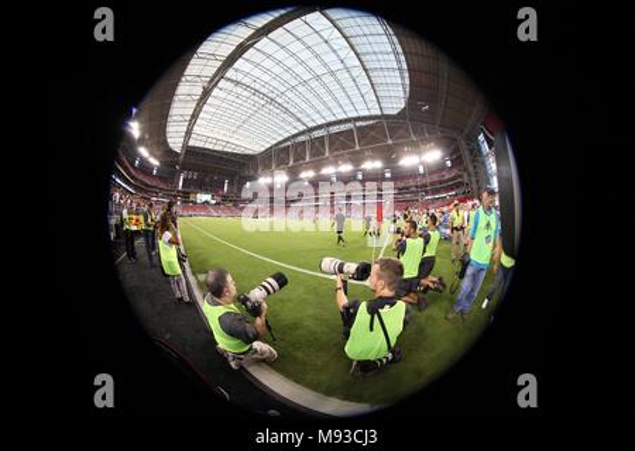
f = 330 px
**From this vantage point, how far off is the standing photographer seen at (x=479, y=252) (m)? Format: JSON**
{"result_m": 4.34}

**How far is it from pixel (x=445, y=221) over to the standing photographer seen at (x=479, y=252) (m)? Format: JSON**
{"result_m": 0.59}

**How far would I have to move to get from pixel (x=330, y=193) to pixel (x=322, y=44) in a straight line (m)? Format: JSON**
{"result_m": 1.96}

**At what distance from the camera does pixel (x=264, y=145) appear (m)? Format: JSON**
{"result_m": 4.57}

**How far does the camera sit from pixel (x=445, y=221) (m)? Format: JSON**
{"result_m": 4.52}

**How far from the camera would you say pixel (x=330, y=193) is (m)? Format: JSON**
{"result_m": 4.03}

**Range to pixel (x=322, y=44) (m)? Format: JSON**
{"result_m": 4.21}

